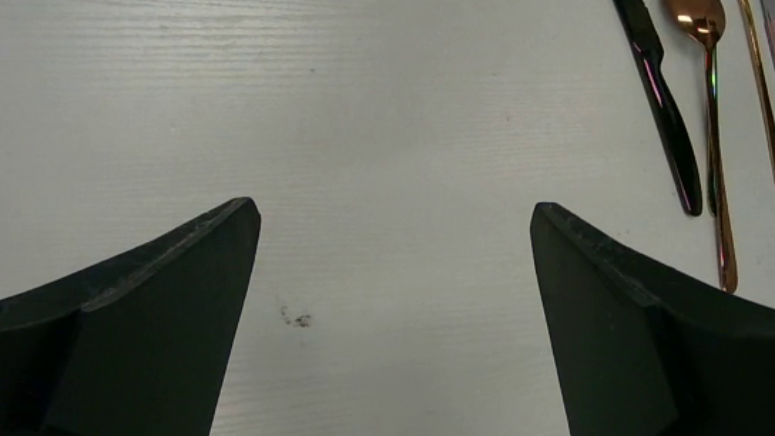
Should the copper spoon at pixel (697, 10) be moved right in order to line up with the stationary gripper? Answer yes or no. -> No
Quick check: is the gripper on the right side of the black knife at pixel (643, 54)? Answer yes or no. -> No
